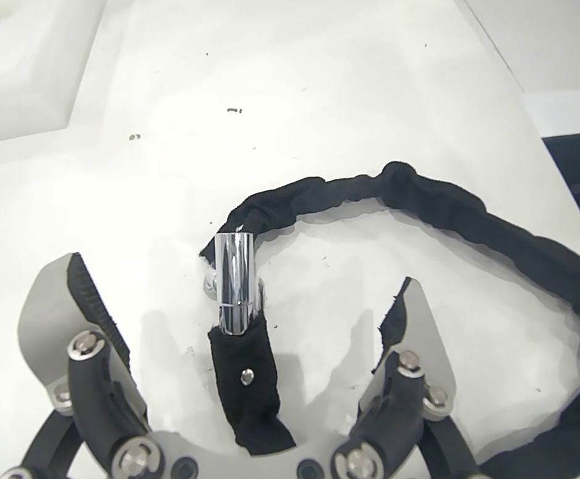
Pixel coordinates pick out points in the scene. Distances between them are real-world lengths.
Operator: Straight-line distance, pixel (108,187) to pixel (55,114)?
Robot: about 8.8 centimetres
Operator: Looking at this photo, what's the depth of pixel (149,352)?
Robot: about 15.5 centimetres
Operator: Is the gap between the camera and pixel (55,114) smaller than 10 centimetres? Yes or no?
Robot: no
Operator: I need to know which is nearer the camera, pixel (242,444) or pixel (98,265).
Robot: pixel (242,444)
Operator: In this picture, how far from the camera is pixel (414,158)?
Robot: about 21.4 centimetres
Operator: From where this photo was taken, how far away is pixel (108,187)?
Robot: about 20.4 centimetres
